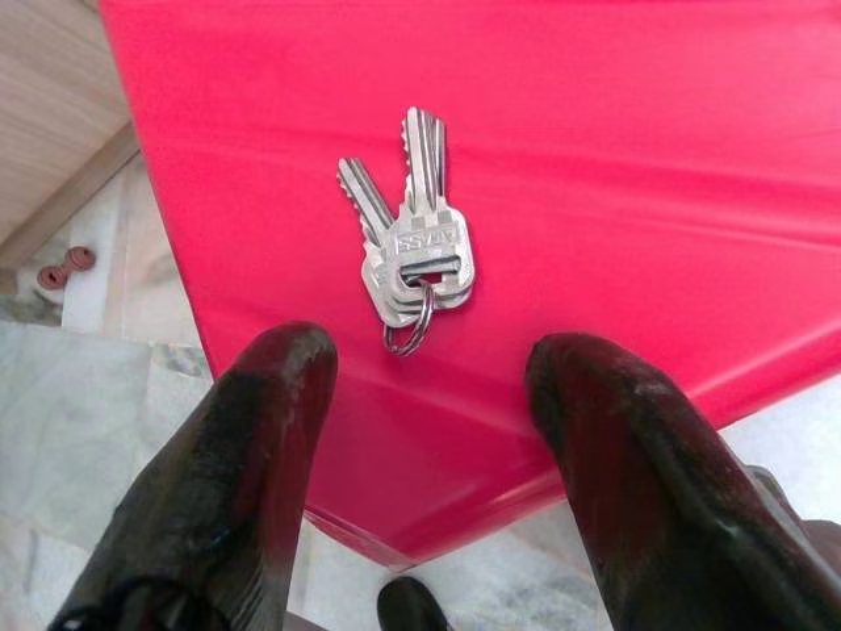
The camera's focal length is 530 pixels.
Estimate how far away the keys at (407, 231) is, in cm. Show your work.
True size ≈ 2.5 cm
Edges: (364, 241), (464, 218)
Apparent size = √((464 - 364)² + (241 - 218)²) = 103 px
Depth = focal length × true size / apparent size = 530 × 2.5 / 103 = 12.9 cm
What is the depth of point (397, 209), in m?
0.128
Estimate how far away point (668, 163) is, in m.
0.110
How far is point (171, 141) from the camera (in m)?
0.168
